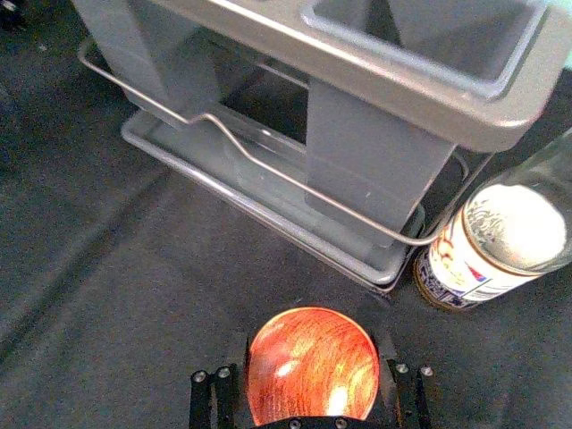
1. Need depth of the spoon bowl at (313, 381) from the camera. Say it as you would aloud.
fifteen centimetres
2. Would point (512, 332) be farther from the viewpoint than point (145, 206)?
no
3. Which has the larger depth value, point (109, 38) or point (70, 280)?
point (70, 280)
4. How far from the camera would you say point (518, 117) is? Say it as you would aloud.
nine centimetres
